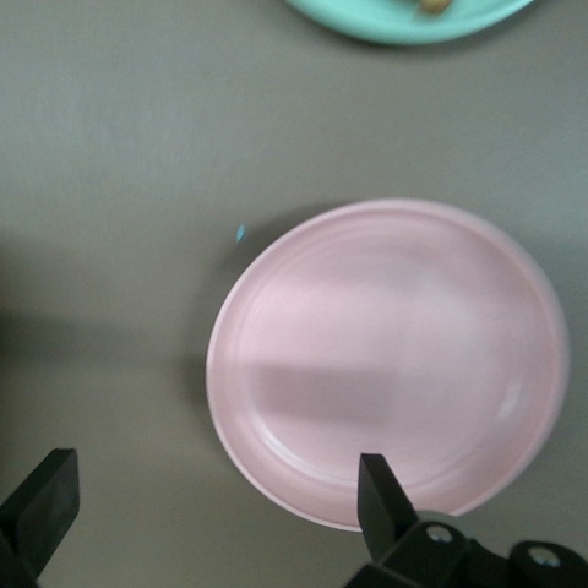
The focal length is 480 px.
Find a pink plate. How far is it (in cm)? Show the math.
Position in the image: (393, 330)
Opposite edges: (208, 390), (565, 334)
Span in the image = √((565 − 208)² + (390 − 334)²) = 361 px
Physical span ≈ 22.1 cm
Distance from the camera = focal length × physical span / span in the image = 480 × 22.1 / 361 = 29.4 cm
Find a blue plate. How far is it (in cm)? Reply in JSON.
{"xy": [385, 21], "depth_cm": 24.4}
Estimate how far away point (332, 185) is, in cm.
27.5
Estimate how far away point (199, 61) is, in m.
0.262
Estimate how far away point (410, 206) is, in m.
0.268
